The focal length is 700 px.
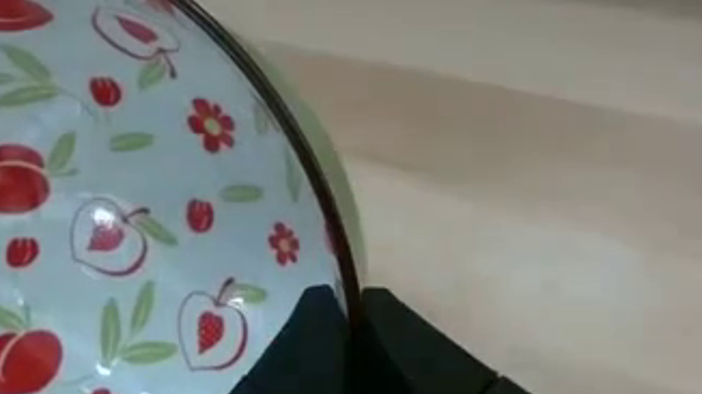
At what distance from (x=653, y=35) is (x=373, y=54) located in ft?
0.32

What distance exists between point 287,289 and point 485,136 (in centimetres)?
14.7

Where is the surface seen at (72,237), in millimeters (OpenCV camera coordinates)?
(-62, 9, 151)

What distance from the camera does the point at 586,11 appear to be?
23.8cm

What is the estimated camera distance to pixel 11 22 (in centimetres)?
13.2

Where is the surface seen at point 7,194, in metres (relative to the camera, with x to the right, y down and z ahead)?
(-0.076, 0.000, 0.150)

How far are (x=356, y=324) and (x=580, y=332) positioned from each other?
0.605ft

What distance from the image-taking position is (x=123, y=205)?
14.6 cm

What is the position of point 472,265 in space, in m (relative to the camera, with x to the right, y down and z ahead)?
(0.046, 0.026, 0.270)

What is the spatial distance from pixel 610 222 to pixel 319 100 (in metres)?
0.12

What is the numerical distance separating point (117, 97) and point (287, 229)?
4.4 cm

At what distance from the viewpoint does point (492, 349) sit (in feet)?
0.90

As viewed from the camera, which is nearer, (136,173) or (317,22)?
(136,173)

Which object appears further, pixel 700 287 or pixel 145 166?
pixel 700 287

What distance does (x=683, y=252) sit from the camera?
0.24 m

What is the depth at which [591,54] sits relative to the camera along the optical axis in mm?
240

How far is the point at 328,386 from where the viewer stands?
0.238ft

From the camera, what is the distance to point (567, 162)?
24.9 cm

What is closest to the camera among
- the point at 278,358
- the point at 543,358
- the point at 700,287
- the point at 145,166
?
the point at 278,358

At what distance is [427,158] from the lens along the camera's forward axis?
27.0 cm

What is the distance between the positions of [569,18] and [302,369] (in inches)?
7.79

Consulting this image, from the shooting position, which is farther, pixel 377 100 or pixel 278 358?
pixel 377 100

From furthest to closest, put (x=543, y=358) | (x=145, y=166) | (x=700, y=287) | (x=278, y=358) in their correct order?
(x=543, y=358) > (x=700, y=287) > (x=145, y=166) > (x=278, y=358)
